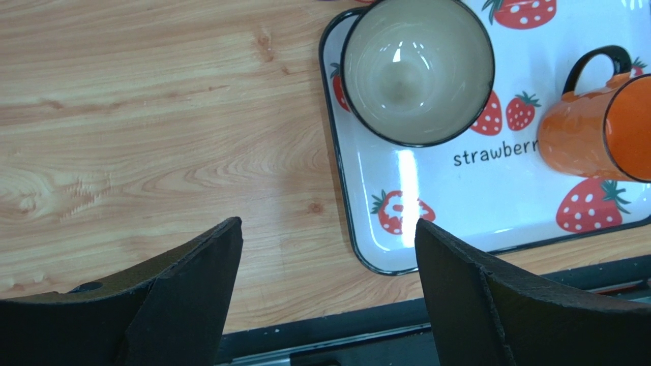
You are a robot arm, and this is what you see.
<question>One statement says the strawberry tray seen at (475,183) is right of the image centre; another says it is left. Which should be accepted, the second or the first?</question>
<answer>The first</answer>
<question>Shifting the gripper to the camera's right: is that moving closer to the orange mug seen at (595,125)?</question>
<answer>Yes</answer>
